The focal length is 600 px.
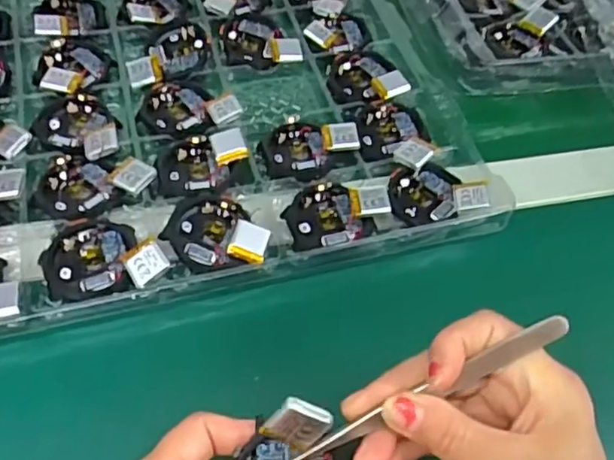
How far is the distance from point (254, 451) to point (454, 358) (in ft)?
0.293

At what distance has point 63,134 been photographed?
40.5 cm

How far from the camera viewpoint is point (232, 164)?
0.388 meters

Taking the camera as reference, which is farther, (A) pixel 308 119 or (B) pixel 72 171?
(A) pixel 308 119

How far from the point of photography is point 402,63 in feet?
1.516

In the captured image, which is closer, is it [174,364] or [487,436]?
[487,436]

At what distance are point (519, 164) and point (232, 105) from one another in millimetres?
222

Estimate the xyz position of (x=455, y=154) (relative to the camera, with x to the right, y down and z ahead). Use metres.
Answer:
(0.101, -0.051, 0.407)

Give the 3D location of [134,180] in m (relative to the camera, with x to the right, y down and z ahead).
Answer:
(-0.104, -0.030, 0.362)

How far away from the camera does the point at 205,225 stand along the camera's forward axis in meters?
0.358

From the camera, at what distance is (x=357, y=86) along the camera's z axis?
0.451 meters

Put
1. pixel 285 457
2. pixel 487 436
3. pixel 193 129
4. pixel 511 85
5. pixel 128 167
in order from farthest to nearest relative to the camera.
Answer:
pixel 511 85, pixel 193 129, pixel 128 167, pixel 285 457, pixel 487 436

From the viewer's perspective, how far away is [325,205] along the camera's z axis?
376mm

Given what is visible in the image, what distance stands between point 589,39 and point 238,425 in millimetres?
390

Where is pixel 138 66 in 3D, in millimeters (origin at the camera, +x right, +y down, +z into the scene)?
(-123, -120, 440)

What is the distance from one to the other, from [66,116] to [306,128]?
0.166m

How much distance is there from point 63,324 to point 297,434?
0.157 metres

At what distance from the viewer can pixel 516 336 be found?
0.235 meters

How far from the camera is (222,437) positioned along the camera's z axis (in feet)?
0.809

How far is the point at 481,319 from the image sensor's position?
9.31 inches

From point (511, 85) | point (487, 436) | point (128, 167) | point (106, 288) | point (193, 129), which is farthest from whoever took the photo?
point (511, 85)

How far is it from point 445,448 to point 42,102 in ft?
1.138
